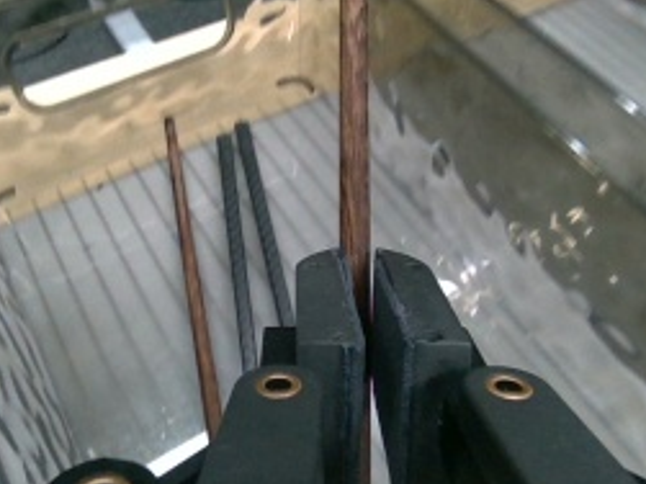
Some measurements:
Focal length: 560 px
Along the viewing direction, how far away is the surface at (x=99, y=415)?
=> 174 millimetres.
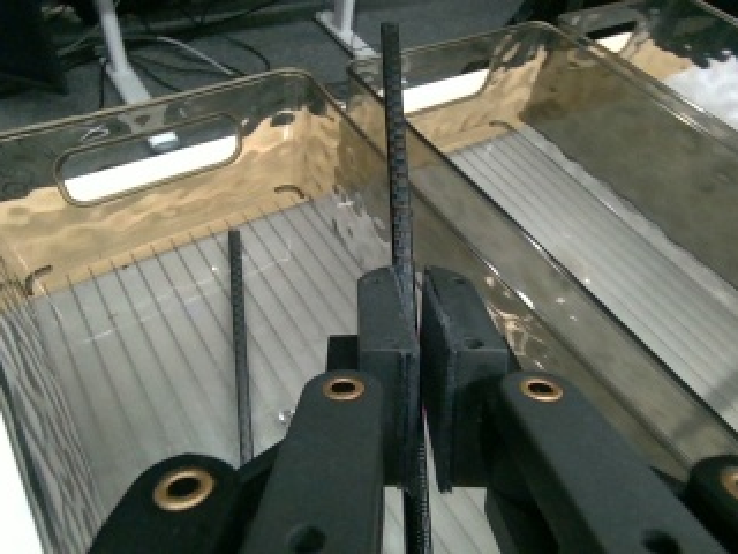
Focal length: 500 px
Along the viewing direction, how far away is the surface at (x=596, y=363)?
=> 188 millimetres.
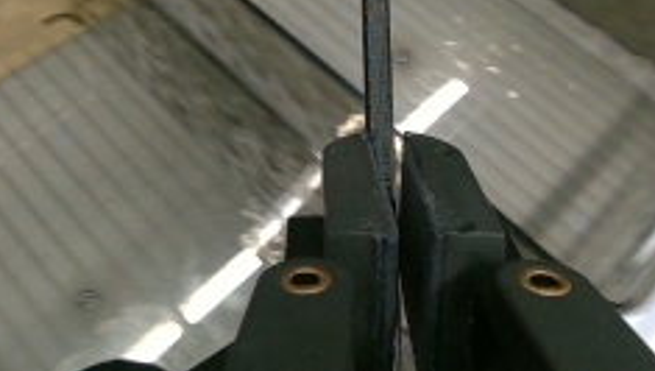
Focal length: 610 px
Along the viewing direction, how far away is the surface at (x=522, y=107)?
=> 281 millimetres.
